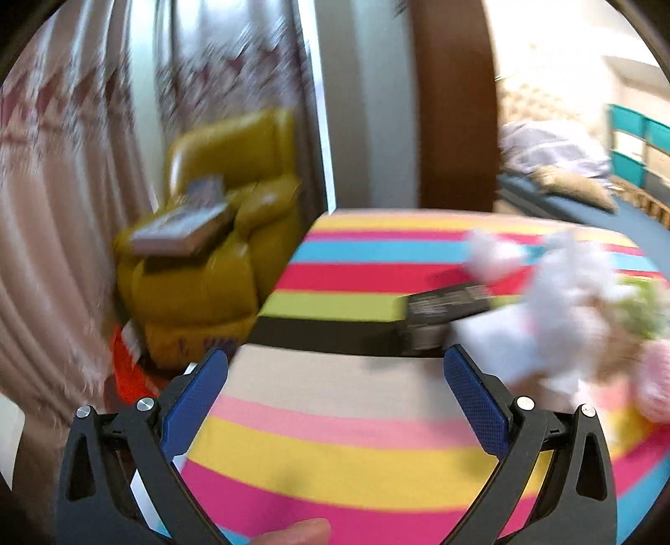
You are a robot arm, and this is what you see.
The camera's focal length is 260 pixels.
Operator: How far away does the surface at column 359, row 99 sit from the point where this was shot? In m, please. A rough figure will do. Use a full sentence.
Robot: The image puts the surface at column 359, row 99 at a depth of 1.17 metres.
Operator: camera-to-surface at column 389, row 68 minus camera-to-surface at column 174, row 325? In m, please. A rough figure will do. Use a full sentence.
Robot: Along the optical axis, the surface at column 389, row 68 is offset behind the surface at column 174, row 325 by 0.14 metres.
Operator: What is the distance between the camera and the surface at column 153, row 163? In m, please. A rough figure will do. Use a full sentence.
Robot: The depth at the surface at column 153, row 163 is 1.23 metres.
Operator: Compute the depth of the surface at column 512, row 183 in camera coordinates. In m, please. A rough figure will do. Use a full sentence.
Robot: The estimated depth of the surface at column 512, row 183 from the camera is 1.21 metres.
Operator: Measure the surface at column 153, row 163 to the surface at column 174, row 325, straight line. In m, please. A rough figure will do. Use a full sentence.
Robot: From the surface at column 153, row 163 to the surface at column 174, row 325 it is 1.11 metres.
